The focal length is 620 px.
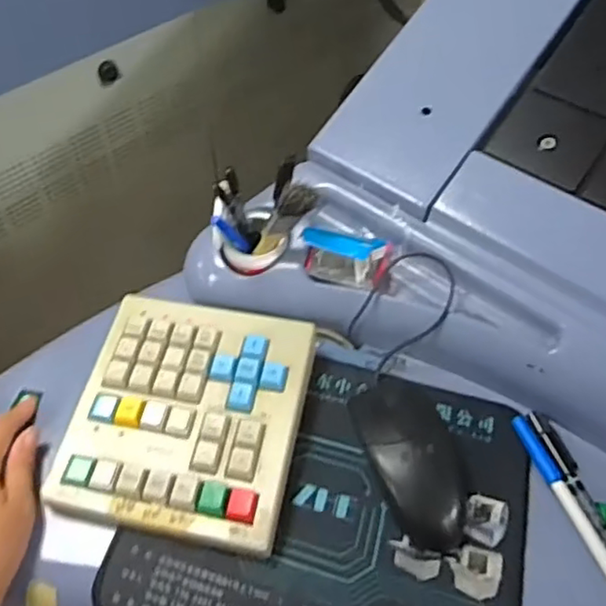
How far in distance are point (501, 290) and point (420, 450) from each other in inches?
5.20

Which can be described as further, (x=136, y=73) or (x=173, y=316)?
(x=136, y=73)

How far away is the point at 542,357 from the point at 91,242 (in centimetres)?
78.6

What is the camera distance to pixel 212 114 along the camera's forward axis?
108.0 centimetres

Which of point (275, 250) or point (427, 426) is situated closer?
point (427, 426)

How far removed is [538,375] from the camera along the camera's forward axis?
1.504ft

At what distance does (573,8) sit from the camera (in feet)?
1.66

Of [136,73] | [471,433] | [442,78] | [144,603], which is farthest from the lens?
[136,73]

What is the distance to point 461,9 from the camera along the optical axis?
0.53 m

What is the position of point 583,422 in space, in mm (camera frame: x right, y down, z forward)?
(196, 81, 458)

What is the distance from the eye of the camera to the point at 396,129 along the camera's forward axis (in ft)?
1.75

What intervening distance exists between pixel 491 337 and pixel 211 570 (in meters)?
0.25

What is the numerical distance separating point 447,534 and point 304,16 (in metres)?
0.92

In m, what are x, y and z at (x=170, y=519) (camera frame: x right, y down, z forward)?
(-0.085, 0.135, 0.425)

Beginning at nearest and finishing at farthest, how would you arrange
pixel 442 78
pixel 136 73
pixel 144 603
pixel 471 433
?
pixel 144 603, pixel 471 433, pixel 442 78, pixel 136 73

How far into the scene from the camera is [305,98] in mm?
1194

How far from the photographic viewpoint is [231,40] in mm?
1006

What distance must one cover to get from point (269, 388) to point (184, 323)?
0.09 metres

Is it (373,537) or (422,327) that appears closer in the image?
(373,537)

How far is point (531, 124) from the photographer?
506 millimetres

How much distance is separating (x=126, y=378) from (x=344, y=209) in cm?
22.2

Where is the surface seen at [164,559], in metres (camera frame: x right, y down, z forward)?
(-0.089, 0.161, 0.431)

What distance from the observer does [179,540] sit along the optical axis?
43.1 centimetres
